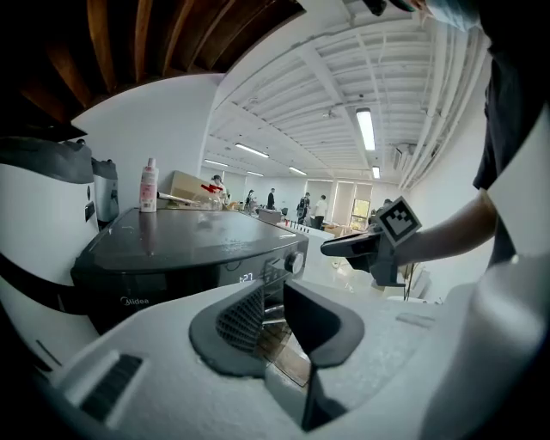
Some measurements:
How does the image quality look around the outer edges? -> Dark and distorted, like a fisheye view.
What depth does the camera see the point near [294, 261] at in cm? A rough figure will do. Spell it out. -> thirty-seven centimetres
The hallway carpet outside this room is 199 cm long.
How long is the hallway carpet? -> The hallway carpet is 199 cm long.
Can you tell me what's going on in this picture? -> A wide, fisheye view shows a gripper in front of a dark Midea appliance with a bottle on top, a person's arm at the right, and several people in a large white room behind.
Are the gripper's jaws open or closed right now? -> The gripper is open, with a gap between its two jaws.
